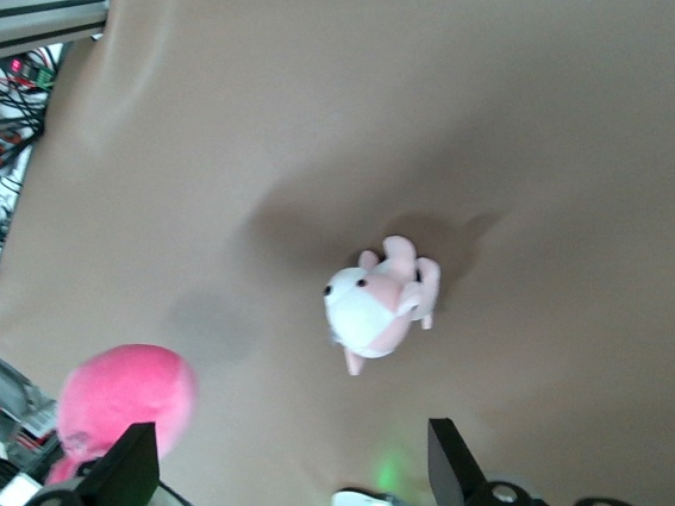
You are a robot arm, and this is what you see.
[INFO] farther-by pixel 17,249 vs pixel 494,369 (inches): 10.4
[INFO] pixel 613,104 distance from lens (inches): 18.7
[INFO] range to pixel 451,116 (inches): 21.1
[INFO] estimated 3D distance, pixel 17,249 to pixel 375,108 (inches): 34.5
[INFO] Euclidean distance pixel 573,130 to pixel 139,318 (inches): 33.9
